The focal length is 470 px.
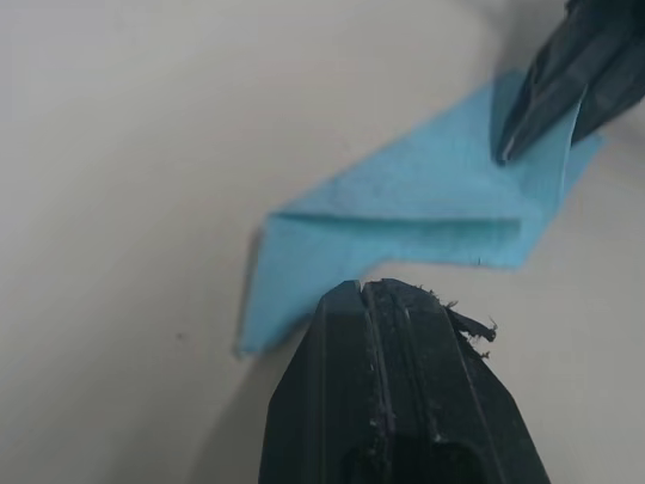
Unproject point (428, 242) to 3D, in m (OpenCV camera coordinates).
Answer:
(0.027, 0.000, 0.118)

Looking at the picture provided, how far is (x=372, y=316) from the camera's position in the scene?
7.2cm

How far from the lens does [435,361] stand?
0.06m

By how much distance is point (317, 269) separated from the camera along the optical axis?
10.4 cm

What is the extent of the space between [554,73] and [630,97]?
0.079 feet

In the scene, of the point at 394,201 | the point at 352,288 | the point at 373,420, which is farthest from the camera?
the point at 394,201

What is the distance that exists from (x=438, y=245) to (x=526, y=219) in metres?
0.04

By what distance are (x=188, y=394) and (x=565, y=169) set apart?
0.14 meters

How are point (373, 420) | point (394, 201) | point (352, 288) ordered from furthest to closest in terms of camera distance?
point (394, 201), point (352, 288), point (373, 420)

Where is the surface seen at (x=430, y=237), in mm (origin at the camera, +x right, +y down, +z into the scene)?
(27, -1, 118)

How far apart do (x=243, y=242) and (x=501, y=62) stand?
129mm

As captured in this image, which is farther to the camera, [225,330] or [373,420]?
[225,330]

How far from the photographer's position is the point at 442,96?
15.8 centimetres

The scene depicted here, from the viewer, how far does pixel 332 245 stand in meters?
0.11

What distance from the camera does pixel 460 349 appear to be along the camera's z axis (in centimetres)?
6.7

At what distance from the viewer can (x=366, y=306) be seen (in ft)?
0.25

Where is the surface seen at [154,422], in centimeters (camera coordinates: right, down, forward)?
(-3.0, 3.2, 8.3)

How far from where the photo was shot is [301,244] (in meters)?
0.11

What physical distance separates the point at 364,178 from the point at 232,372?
0.06 m

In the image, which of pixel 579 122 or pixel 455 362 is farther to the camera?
pixel 579 122

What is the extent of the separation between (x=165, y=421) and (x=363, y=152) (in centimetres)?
8.5

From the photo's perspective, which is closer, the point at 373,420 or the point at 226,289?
the point at 373,420

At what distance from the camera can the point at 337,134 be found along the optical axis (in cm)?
13.3
